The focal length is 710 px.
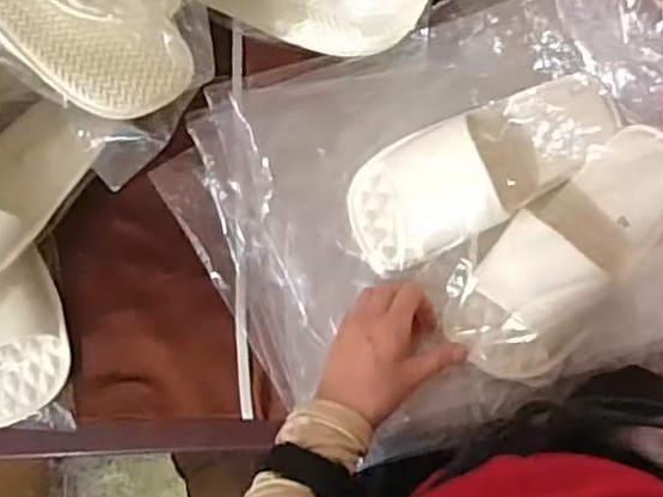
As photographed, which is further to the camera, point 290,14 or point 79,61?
point 290,14

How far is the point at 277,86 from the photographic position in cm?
57.4

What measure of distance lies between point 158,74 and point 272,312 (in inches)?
8.24

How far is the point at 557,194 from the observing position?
569 millimetres

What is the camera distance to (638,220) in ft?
1.813

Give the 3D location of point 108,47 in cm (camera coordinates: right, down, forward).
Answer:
(-15.9, -14.4, 52.2)

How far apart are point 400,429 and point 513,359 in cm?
10.6

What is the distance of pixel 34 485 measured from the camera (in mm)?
1159

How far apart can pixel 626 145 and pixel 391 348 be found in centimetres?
25.0

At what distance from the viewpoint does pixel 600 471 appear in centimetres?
38.2

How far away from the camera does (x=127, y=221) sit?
612 millimetres

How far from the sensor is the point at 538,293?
0.536 metres

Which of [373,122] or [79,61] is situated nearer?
[79,61]

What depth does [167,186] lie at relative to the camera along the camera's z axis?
24.07 inches

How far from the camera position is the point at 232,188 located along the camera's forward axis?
1.955 feet

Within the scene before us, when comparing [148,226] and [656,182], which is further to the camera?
[148,226]

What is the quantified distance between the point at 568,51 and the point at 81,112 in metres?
0.383

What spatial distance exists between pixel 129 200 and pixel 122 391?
0.164m

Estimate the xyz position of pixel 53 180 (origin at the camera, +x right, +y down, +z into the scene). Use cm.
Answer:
(-23.3, -5.6, 61.0)

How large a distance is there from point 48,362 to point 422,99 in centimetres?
38.7

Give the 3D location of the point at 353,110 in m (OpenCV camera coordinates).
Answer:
(0.019, -0.114, 0.588)
